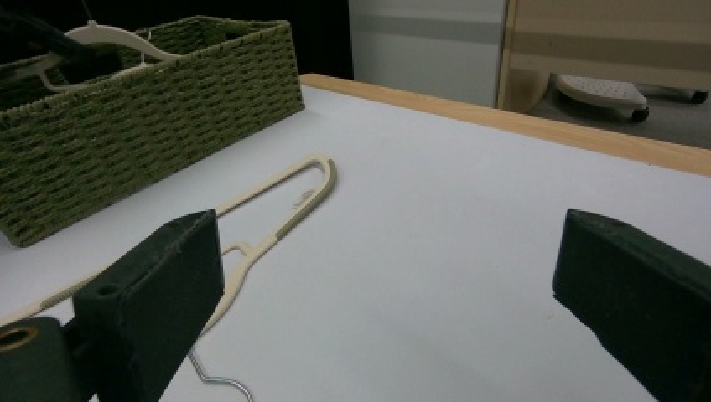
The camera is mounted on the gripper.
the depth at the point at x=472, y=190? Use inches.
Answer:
13.5
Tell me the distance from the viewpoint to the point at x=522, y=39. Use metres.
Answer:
1.320
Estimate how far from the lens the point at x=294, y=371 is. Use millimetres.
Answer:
220
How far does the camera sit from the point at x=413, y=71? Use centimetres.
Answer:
158.3
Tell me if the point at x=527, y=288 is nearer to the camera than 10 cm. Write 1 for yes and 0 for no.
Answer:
0
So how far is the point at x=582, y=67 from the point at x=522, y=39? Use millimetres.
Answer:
230
